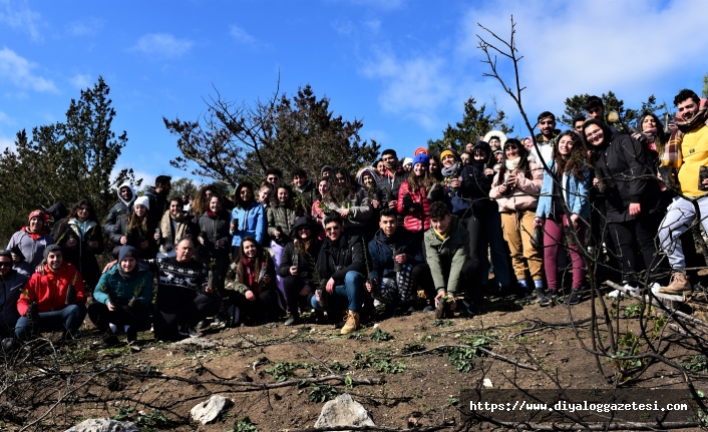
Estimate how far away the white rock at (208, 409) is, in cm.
454.3
